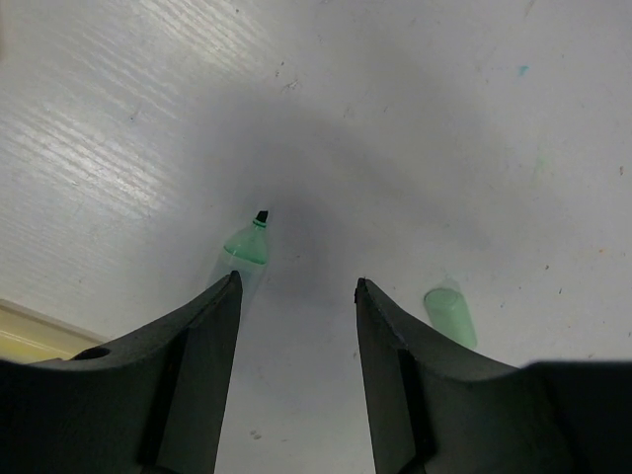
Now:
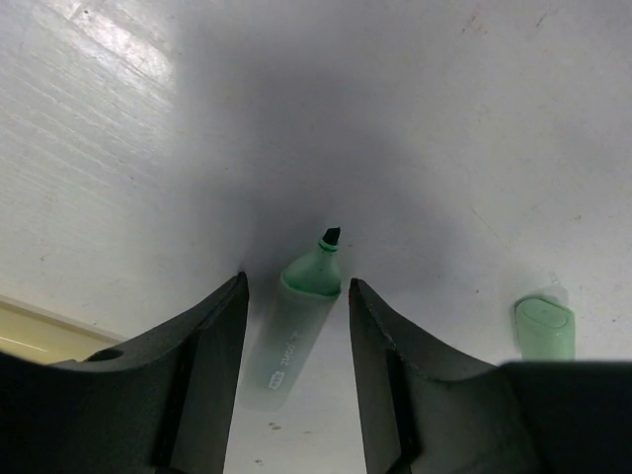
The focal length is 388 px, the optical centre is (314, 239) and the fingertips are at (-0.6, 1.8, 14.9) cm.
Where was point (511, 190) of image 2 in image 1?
[396, 209]
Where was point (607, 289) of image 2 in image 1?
[486, 280]
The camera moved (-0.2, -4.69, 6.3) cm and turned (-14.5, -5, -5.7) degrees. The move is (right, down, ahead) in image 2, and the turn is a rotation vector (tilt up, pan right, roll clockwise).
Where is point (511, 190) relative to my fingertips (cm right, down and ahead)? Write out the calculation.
Same point in image 1: (396, 209)
Lens distortion: small
Corrected for the turn = (396, 209) rotated by (14.5, 5, 5.7) degrees = (445, 115)
Shift in y = 115 − 190 = -75 px
Pixels from centre = 115 − 239 = -124 px
Depth = (focal length × move down − pixels from centre × move ahead) / shift = (388 × (-4.69) − (-124) × 6.3) / (-75) = (-1819.72 − (-781.2)) / (-75) = -1038.52 / (-75) = 13.8 cm
Right of the camera = (x − centre x) × depth / focal length = (511 − 314) × 13.8 / 388 = 7.0 cm
Down from the camera = (y − centre y) × depth / focal length = (190 − 239) × 13.8 / 388 = -1.7 cm
From the fingertips = (right, down, depth) − fingertips = (7.0, -1.7, 13.8) − (-0.6, 1.8, 14.9) = (7.6, -3.5, -1.1) cm
Between the fingers? no
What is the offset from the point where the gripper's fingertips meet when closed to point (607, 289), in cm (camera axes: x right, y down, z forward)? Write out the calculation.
Same point in image 1: (486, 280)
Lens distortion: small
Corrected for the turn = (486, 280) rotated by (14.5, 5, 5.7) degrees = (528, 200)
Shift in y = 200 − 289 = -89 px
Pixels from centre = 200 − 239 = -39 px
Depth = (focal length × move down − pixels from centre × move ahead) / shift = (388 × (-4.69) − (-39) × 6.3) / (-89) = (-1819.72 − (-245.7)) / (-89) = -1574.02 / (-89) = 17.7 cm
Right of the camera ≈ 13.6 cm
Down from the camera ≈ 2.3 cm
From the fingertips = (right, down, depth) − fingertips = (13.6, 2.3, 17.7) − (-0.6, 1.8, 14.9) = (14.2, 0.5, 2.8) cm
Between the fingers? no
